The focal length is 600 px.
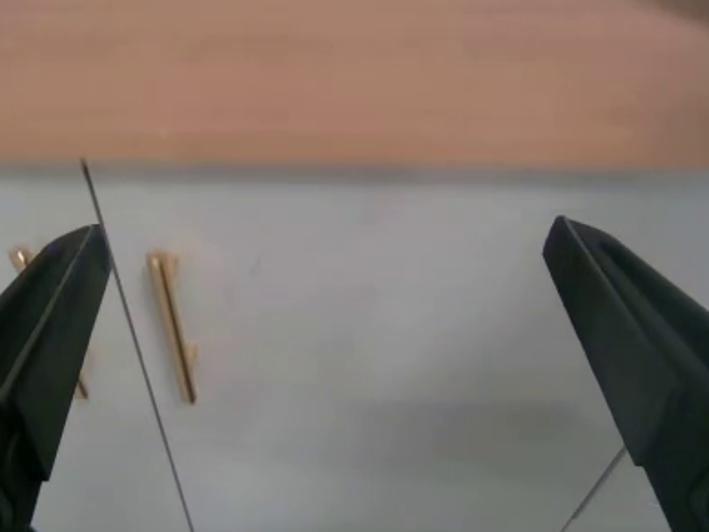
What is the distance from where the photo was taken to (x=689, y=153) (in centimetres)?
30.1

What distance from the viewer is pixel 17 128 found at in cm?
27.8

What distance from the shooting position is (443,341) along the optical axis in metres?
0.42

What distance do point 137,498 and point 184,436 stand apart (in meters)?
0.15

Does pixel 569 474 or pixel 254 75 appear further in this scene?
pixel 569 474

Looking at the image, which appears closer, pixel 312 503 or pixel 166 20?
pixel 166 20

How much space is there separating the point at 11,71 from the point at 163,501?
45.2cm

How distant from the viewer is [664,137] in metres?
0.30

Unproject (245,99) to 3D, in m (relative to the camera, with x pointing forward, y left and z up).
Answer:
(0.309, 0.058, 0.088)

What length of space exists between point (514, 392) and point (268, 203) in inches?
10.44

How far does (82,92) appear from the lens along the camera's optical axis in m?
0.31

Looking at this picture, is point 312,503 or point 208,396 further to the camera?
point 312,503

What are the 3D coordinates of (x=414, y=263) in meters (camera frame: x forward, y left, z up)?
(0.360, -0.034, 0.002)

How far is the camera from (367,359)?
42.9 cm

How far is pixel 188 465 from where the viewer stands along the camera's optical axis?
0.54 meters

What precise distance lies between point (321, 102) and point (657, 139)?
16.3cm

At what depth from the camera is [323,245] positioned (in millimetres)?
342
